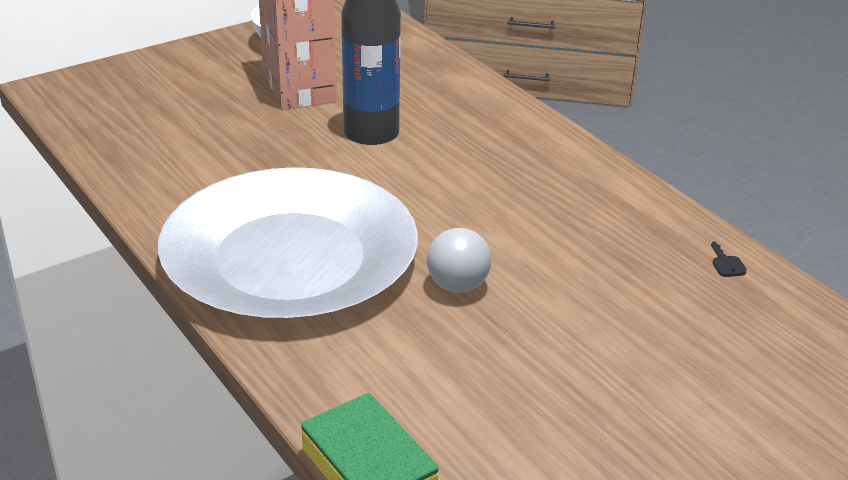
Operator: Of the spot at pixel (114,0) and the spot at pixel (200,181), is the latter farther from the camera? Yes or no?
Robot: no
Operator: Tell me which of the ball at (459,260) and the spot at pixel (58,375) is more distant from the lens.
Robot: spot at pixel (58,375)
Operator: Where along the depth axis is the spot at pixel (562,265), counting from the camera, in cm? Number only.
Robot: 107.0
